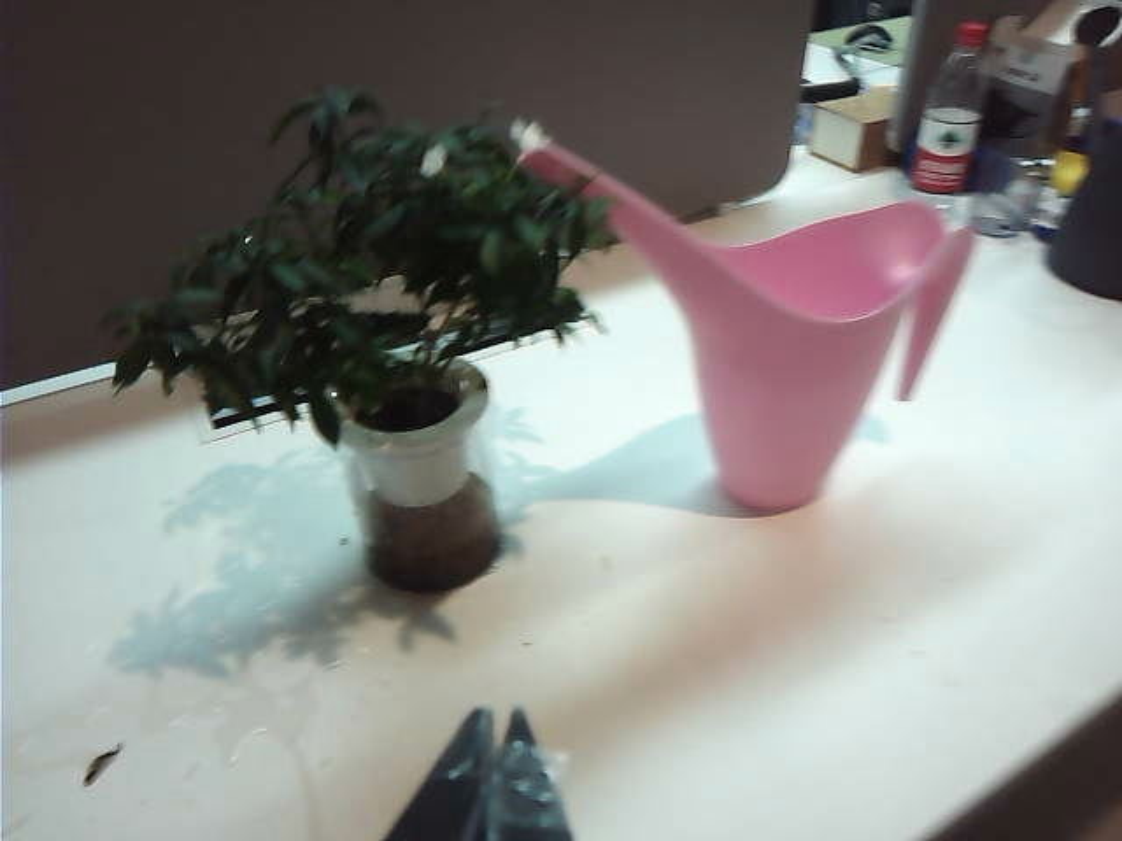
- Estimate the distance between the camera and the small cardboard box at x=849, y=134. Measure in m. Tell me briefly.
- Looks like 1.210 meters.
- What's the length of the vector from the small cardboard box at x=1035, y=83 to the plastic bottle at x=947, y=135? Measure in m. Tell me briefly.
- Roughly 0.270 meters in a straight line.
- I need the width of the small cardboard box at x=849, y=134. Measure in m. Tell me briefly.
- Close to 0.117 meters.
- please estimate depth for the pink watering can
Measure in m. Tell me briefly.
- Maybe 0.489 meters.
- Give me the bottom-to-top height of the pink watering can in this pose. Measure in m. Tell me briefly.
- Its top is 0.260 meters up.
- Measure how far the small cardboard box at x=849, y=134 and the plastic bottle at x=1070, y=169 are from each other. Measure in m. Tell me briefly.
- They're about 0.304 meters apart.
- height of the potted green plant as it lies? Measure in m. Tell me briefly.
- I'd say 0.319 meters.
